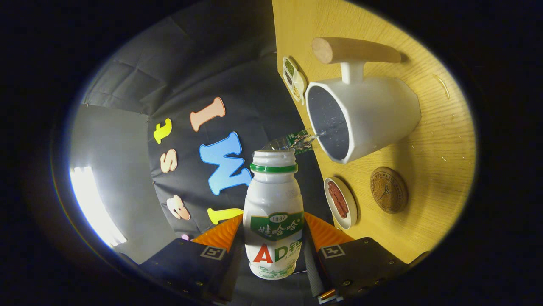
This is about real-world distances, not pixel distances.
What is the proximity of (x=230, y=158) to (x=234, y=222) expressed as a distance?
724 millimetres

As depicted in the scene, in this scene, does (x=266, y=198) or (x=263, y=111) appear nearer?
(x=266, y=198)

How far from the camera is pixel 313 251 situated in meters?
0.069

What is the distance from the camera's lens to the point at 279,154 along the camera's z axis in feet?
0.331

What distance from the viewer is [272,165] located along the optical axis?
10.0 centimetres

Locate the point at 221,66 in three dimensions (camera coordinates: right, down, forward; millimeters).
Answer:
(-385, -755, 724)

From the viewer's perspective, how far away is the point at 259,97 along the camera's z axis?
30.65 inches

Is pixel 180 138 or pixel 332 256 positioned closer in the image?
pixel 332 256

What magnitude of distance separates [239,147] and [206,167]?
267 millimetres

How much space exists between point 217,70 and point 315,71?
847 mm

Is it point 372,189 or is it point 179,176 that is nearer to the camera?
point 372,189

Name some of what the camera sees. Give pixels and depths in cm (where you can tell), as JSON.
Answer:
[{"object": "white cup", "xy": [373, 117]}, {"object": "bottle", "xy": [273, 212], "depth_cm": 9.4}]

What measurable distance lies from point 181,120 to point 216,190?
2.143 ft

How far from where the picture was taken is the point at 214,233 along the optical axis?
0.087m

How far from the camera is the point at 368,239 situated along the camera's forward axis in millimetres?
61

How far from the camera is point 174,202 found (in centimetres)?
83.3

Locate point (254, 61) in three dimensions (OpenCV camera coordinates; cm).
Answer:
(-15.0, -80.0, 76.4)

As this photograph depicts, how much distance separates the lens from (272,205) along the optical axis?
0.314 feet
